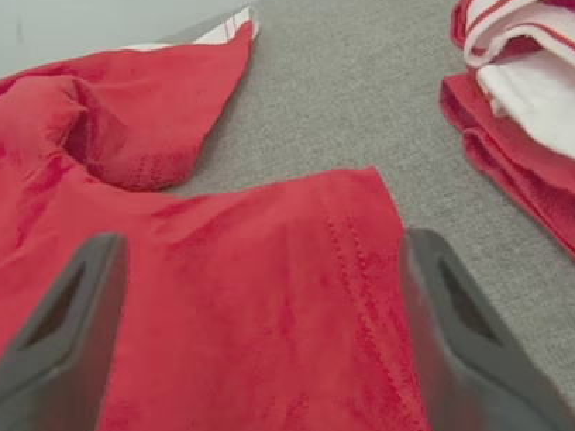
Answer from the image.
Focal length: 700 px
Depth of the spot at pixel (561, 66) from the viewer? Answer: Maybe 18.7 cm.
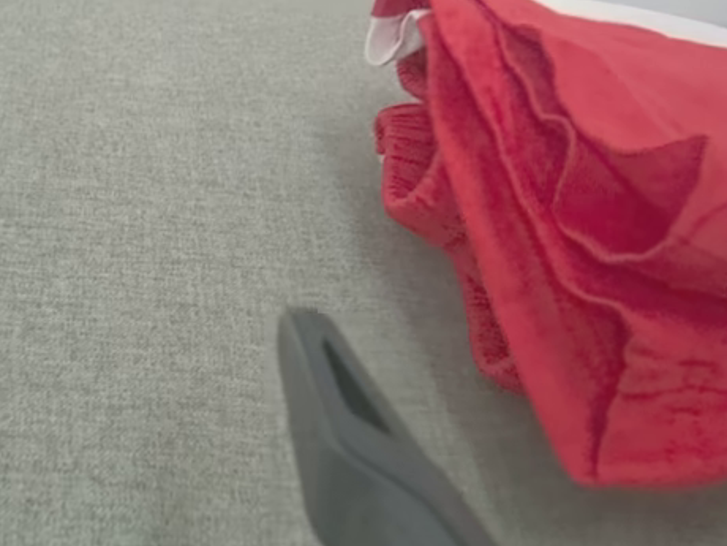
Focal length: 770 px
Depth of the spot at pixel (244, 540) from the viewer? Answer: Maybe 16.0 cm.
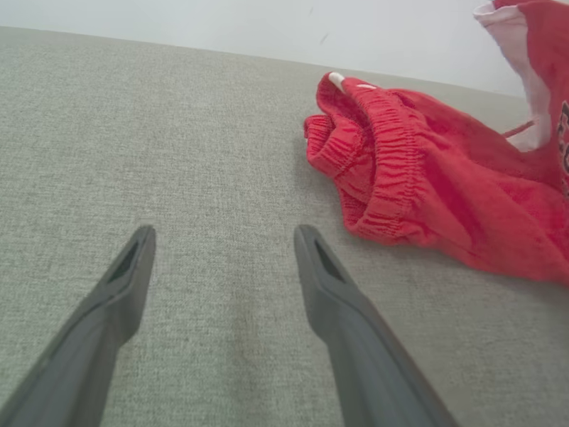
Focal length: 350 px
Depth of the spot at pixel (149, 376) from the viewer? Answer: Maybe 12.7 cm.
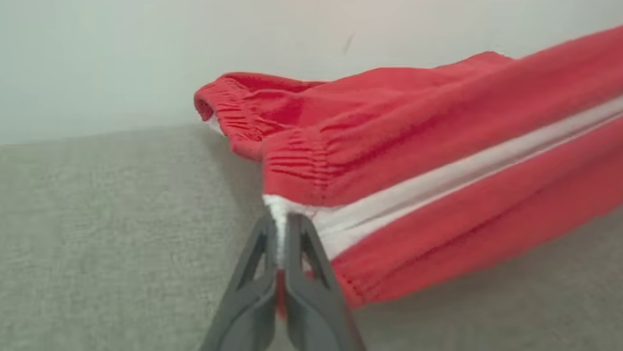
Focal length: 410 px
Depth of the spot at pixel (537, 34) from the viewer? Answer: Maybe 51.4 cm.
